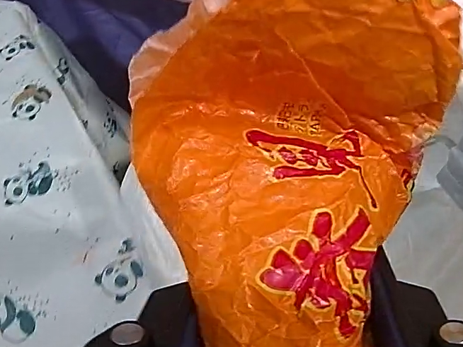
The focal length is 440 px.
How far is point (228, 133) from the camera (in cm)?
10.7
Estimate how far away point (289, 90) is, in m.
0.11
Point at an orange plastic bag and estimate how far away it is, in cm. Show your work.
Position in the image: (286, 114)
Edges: (133, 160), (396, 220)
Span in pixels = √((396 − 133)² + (220 − 160)²) = 270 px
True span ≈ 7.0 cm
Depth = focal length × true span / span in pixels = 440 × 7.0 / 270 = 11.4 cm
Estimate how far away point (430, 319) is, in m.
0.08
